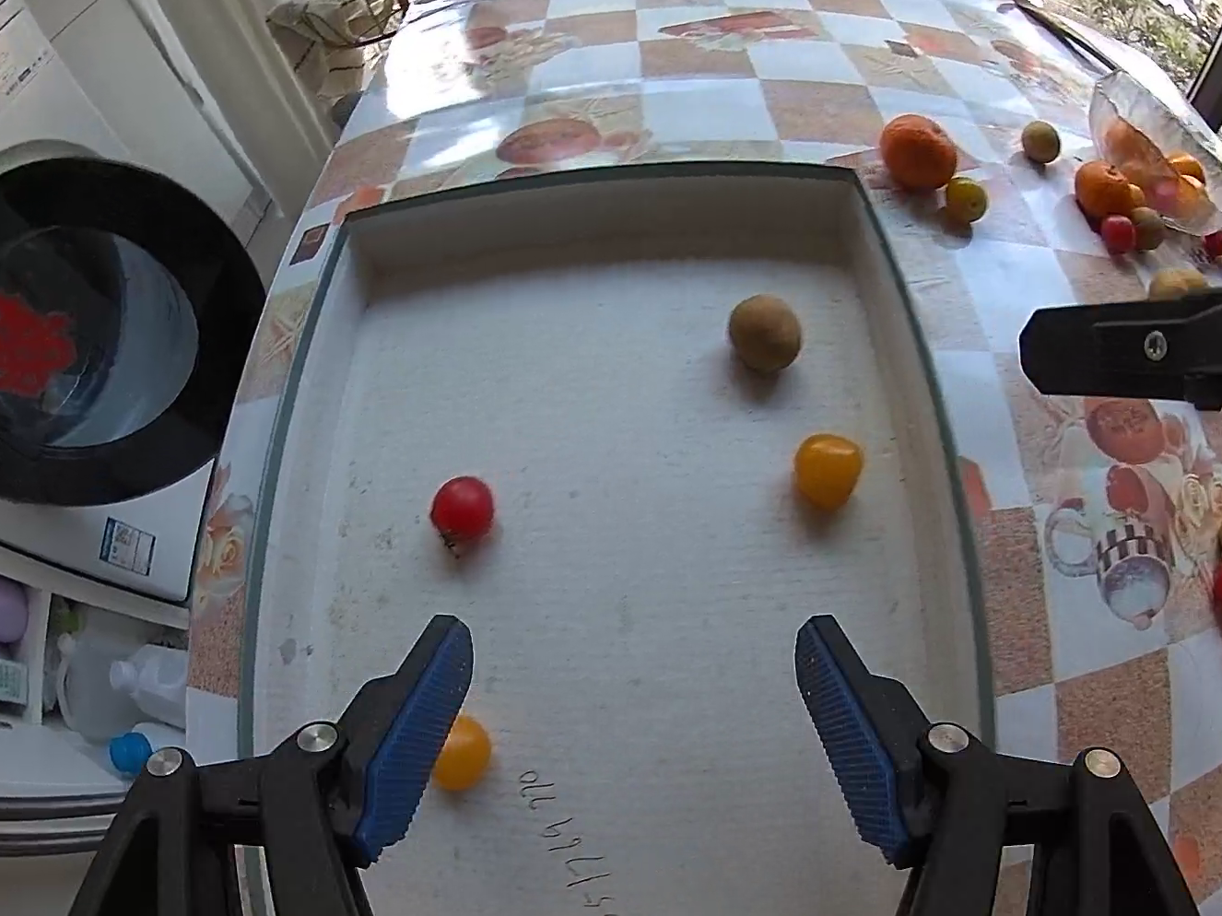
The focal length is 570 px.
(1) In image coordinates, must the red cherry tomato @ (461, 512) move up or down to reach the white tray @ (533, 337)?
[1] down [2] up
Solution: [2]
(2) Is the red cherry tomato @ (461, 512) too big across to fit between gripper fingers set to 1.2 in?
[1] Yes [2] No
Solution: [2]
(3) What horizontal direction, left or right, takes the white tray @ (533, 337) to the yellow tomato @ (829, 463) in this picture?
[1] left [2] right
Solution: [2]
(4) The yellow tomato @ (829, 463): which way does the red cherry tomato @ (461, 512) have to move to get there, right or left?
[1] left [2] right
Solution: [2]
